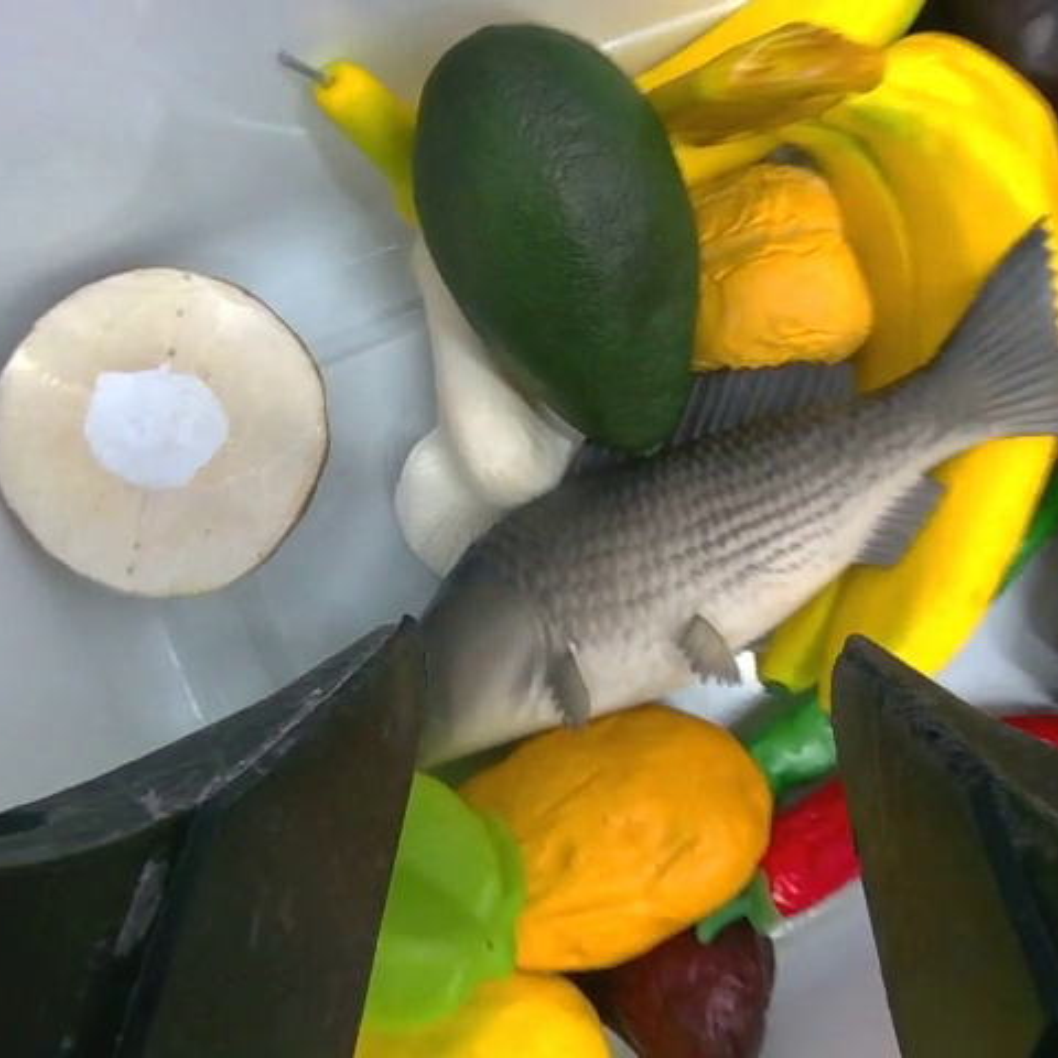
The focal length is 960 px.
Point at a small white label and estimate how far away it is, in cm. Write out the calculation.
Pixel: (155, 428)
Edges: (91, 399), (215, 451)
Apparent span = √((215 − 91)² + (451 − 399)²) = 134 px
True span ≈ 3.0 cm
Distance from the camera = focal length × true span ÷ apparent span = 960 × 3.0 ÷ 134 = 21.5 cm
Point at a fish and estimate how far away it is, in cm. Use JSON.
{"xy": [602, 605], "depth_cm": 23.2}
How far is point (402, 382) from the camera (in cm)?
26.4
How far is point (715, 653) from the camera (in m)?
0.231
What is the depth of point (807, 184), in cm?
24.4
